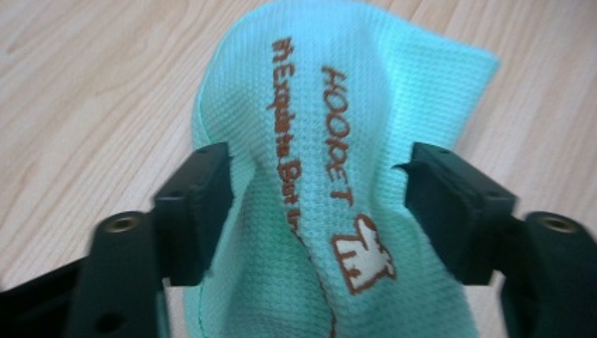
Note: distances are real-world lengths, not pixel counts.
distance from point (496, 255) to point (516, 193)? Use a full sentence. A straight line from point (496, 255) to point (516, 193) would be 83 mm long.
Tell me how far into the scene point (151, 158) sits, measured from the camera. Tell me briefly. The distance between the lens and point (151, 158) is 147 mm.
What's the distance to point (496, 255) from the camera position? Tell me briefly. Along the camera's viewing axis, point (496, 255) is 72 mm out.
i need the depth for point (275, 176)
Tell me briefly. Point (275, 176) appears at a camera distance of 83 mm.
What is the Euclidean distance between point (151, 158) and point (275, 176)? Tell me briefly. Point (151, 158) and point (275, 176) sit about 92 mm from each other.
